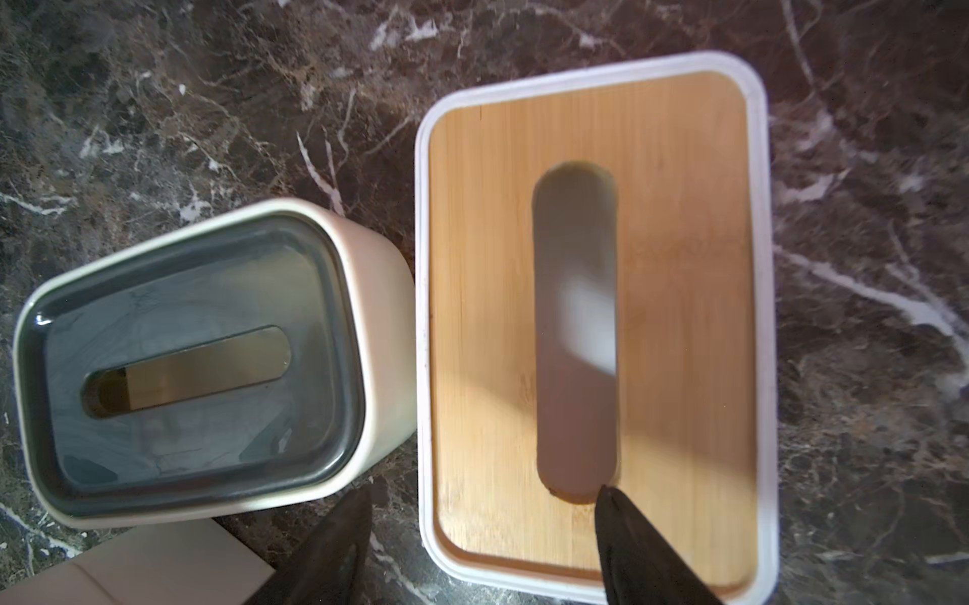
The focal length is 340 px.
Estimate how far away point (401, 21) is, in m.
0.205
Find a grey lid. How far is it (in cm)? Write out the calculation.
Location: (250, 282)
Edges: (161, 248), (212, 502)
Span in the image = sqrt((212 - 161)**2 + (502 - 248)**2) = 259 px
True span ~ 10.7 cm
Depth = focal length * true span / span in the image = 340 * 10.7 / 259 = 14.0 cm
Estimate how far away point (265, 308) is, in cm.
14.5
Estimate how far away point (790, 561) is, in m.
0.160
